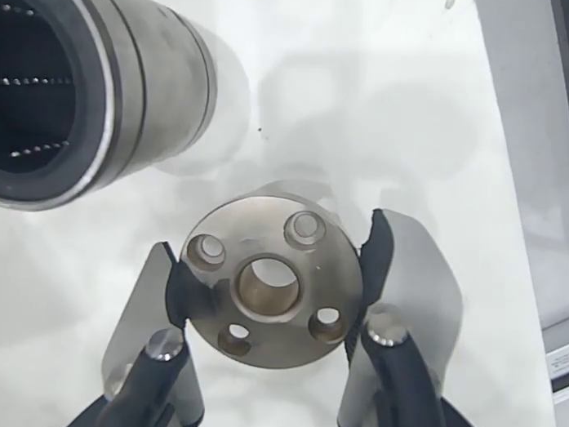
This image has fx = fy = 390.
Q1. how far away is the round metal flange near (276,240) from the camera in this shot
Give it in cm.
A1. 11

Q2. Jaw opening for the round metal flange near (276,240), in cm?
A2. 4

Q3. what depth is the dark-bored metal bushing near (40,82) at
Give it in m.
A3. 0.10

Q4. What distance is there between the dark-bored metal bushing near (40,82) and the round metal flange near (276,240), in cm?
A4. 8

